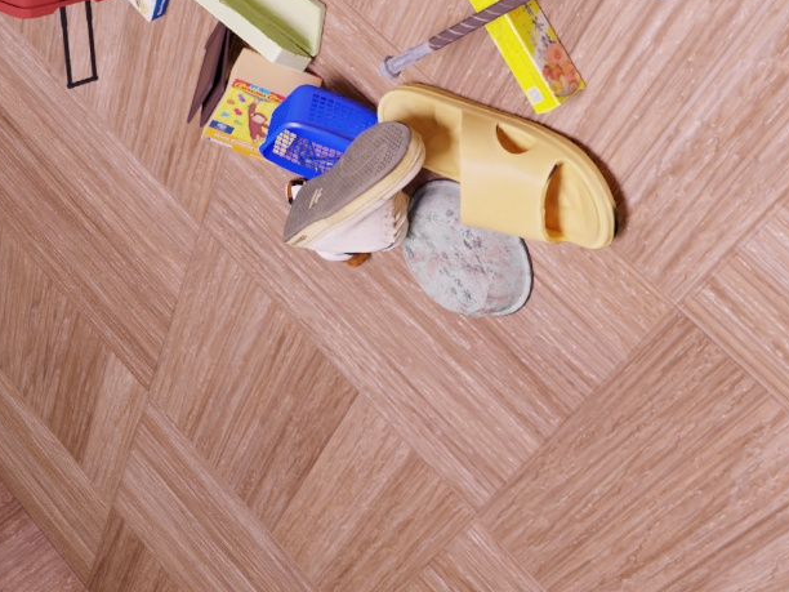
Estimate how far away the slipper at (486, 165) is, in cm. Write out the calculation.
Opposite edges: (377, 114), (614, 196)
Physical size across the line of sight ~ 22.6 cm
Size in pixels = sqrt((614 - 377)**2 + (196 - 114)**2) = 251 px
Focal length ~ 1180 px
Distance from the camera = focal length * physical size / size in pixels = 1180 * 22.6 / 251 = 106.2 cm
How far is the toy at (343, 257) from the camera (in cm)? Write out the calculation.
Opposite edges: (286, 184), (355, 267)
Physical size across the line of sight ~ 11.7 cm
Size in pixels = sqrt((355 - 286)**2 + (267 - 184)**2) = 108 px
Distance from the camera = focal length * physical size / size in pixels = 1180 * 11.7 / 108 = 127.8 cm
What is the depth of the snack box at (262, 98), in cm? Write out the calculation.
Opposite edges: (283, 66), (241, 154)
Physical size across the line of sight ~ 10.4 cm
Size in pixels = sqrt((283 - 241)**2 + (154 - 66)**2) = 98 px
Distance from the camera = focal length * physical size / size in pixels = 1180 * 10.4 / 98 = 125.2 cm
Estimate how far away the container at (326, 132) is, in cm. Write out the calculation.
Opposite edges: (259, 150), (377, 116)
Physical size across the line of sight ~ 12.3 cm
Size in pixels = sqrt((377 - 259)**2 + (150 - 116)**2) = 123 px
Distance from the camera = focal length * physical size / size in pixels = 1180 * 12.3 / 123 = 118.0 cm
